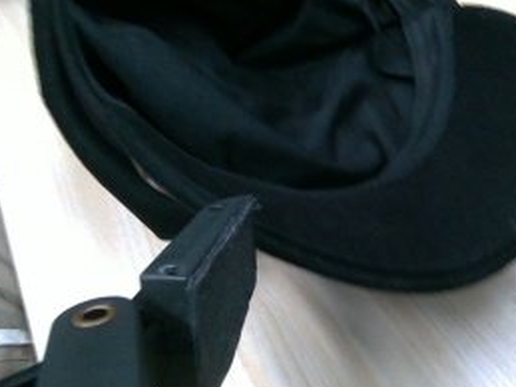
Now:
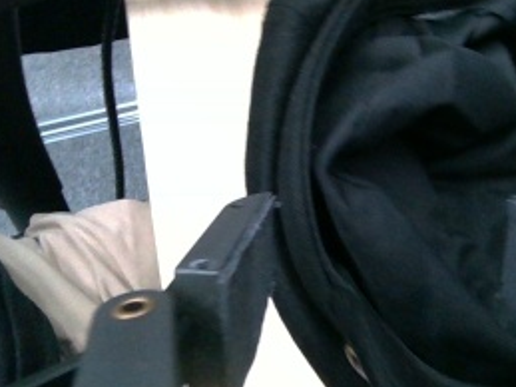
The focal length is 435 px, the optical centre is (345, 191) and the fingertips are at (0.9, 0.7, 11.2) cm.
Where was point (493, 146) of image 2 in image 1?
[289, 25]
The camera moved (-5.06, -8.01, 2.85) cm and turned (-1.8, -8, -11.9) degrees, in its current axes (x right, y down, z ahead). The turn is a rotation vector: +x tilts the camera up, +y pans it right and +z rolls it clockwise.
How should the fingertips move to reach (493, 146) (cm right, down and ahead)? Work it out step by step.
Match in image 1: (289, 25)
Lens distortion: small
Without the rotation = (289, 25) rotated by (1.8, 8, 11.9) degrees = (386, 8)
Shift in y = 8 - 146 = -138 px
Pixels from centre = 8 - 191 = -183 px
Depth = (focal length * move down - pixels from centre * move ahead) / shift = (435 * (-8.01) - (-183) * 2.85) / (-138) = (-3484.35 - (-521.55)) / (-138) = -2962.8 / (-138) = 21.5 cm
Right of the camera = (x - centre x) * depth / focal length = (493 - 345) * 21.5 / 435 = 7.3 cm
Down from the camera = (y - centre y) * depth / focal length = (146 - 191) * 21.5 / 435 = -2.2 cm
From the fingertips = (right, down, depth) - fingertips = (7.3, -2.2, 21.5) - (0.9, 0.7, 11.2) = (6.4, -2.9, 10.3) cm
If I closed now, would that point be between the fingertips? no
